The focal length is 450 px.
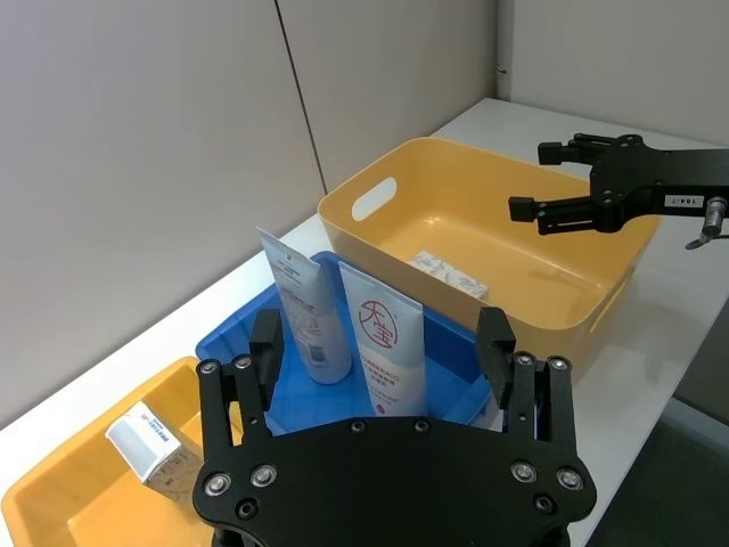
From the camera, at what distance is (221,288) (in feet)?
1.971

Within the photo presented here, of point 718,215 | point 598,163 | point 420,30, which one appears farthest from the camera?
point 420,30

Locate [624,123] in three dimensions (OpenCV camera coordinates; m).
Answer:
(0.460, -0.265, 0.778)

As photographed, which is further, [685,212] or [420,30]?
[420,30]

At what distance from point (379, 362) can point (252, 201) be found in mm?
351

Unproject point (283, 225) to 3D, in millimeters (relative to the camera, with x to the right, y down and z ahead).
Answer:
(-121, -75, 678)

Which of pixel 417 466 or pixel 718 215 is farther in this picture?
pixel 718 215

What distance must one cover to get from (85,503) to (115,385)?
0.427 feet

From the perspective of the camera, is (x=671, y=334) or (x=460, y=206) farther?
(x=460, y=206)

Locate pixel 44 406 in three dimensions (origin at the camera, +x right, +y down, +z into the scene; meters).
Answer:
(-0.350, 0.145, 0.487)

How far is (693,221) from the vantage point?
0.585 meters

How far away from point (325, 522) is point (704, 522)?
1189 mm

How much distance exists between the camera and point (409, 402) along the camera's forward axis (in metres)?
0.361

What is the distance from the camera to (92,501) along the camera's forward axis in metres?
0.404

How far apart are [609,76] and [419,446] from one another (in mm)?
842

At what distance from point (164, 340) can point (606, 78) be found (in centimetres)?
80.4

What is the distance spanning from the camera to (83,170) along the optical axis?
420 mm

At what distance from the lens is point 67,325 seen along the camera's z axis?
47.5 centimetres

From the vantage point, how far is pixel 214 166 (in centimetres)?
53.4

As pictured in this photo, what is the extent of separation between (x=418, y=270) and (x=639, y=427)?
9.77 inches

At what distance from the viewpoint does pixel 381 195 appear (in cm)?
71.0

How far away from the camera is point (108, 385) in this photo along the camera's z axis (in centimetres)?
49.9

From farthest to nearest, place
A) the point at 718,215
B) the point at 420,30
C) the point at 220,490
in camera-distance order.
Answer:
the point at 420,30, the point at 718,215, the point at 220,490
